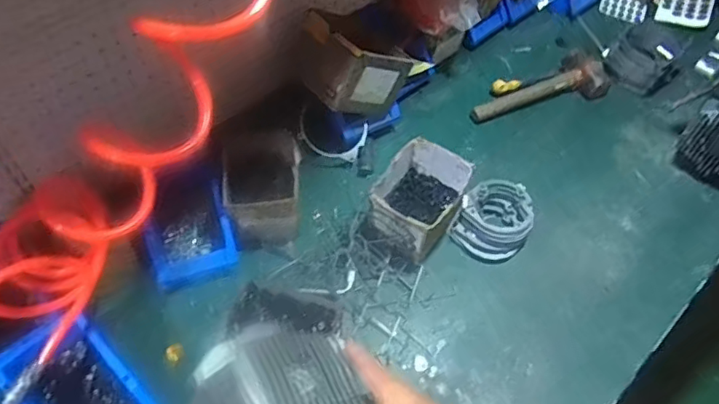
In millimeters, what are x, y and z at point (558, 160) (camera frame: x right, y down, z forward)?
(345, -71, 973)

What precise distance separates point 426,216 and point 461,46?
430 millimetres

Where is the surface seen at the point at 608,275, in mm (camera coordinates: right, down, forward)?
(386, 114, 871)

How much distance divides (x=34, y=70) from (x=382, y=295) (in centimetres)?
54.8

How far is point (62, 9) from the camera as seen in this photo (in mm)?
682

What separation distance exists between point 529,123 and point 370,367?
67.2 cm

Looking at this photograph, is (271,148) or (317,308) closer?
(317,308)

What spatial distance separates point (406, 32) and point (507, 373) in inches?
25.20

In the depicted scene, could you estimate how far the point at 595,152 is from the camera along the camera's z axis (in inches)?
38.93

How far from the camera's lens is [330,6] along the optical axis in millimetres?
1028

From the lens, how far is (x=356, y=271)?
836 millimetres

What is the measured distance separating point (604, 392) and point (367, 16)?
76.3cm

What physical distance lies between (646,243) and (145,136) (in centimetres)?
81.1

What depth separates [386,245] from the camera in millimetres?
854

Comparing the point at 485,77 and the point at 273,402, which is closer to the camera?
the point at 273,402

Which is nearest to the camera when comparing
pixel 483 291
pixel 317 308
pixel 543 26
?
pixel 317 308

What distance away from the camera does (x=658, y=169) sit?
3.225 ft

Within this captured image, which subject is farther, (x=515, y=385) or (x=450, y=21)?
(x=450, y=21)

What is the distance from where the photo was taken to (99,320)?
32.05 inches

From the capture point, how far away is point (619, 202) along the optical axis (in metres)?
0.934

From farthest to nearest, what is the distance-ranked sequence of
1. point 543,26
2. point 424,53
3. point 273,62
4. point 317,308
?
1. point 543,26
2. point 424,53
3. point 273,62
4. point 317,308

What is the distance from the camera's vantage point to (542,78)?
1.092 m

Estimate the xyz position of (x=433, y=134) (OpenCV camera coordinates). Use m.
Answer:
(0.135, -0.124, 1.023)
